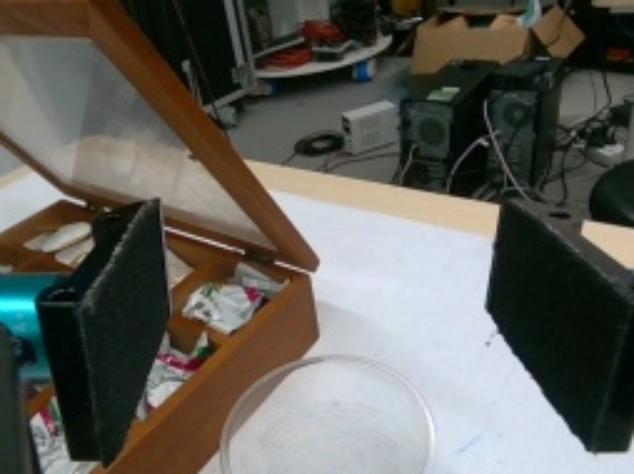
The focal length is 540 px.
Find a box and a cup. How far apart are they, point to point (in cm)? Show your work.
Box: at (480, 36), depth ≈ 228.0 cm
Cup: at (328, 427), depth ≈ 21.3 cm
Gap across the image ≈ 130.9 cm
Depth gap = 228.0 − 21.3 = 206.7 cm
Straight-line distance = √(gap across the image² + depth gap²) = √(130.9² + 206.7²) = 244.7 cm
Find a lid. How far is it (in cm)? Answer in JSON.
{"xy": [38, 58], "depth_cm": 24.1}
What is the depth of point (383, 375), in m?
0.195
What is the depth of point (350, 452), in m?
0.218
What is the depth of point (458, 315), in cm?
34.5
